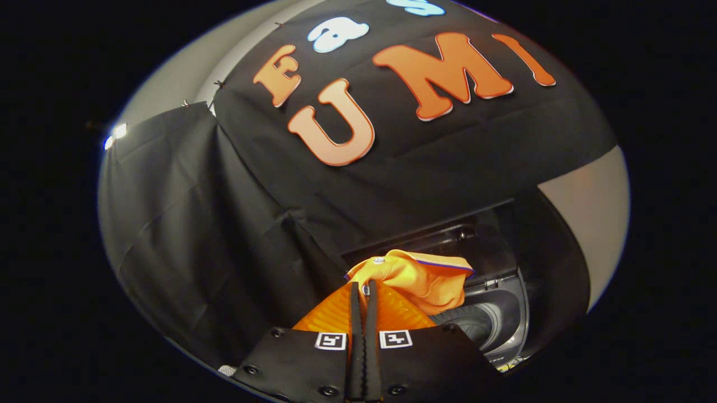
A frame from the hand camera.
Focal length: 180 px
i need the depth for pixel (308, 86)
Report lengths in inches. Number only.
20.1

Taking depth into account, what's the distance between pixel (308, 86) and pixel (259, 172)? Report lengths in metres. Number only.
0.493

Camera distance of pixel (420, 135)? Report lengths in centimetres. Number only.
51.9

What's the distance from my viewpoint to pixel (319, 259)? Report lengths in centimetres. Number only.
83.2

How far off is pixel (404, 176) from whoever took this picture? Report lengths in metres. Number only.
0.622

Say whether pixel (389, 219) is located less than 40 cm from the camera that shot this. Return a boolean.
false

